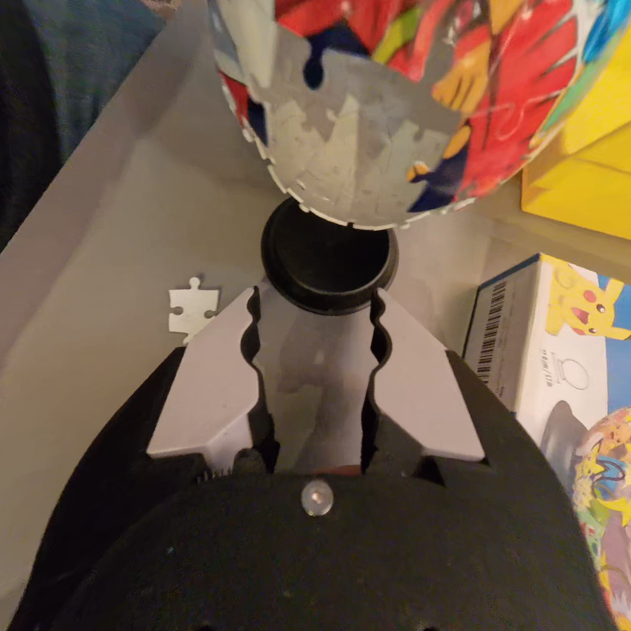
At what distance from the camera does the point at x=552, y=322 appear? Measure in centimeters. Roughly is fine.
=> 13 centimeters
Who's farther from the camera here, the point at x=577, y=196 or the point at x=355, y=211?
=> the point at x=577, y=196
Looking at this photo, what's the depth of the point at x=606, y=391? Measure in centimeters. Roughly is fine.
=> 12 centimeters
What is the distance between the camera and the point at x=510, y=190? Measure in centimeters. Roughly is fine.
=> 20 centimeters
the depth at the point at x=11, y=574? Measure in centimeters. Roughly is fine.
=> 12 centimeters
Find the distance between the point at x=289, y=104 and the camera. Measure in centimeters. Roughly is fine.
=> 6 centimeters
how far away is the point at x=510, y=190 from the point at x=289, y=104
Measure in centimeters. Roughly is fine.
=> 21 centimeters
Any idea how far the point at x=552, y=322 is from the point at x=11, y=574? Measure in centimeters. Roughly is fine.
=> 28 centimeters
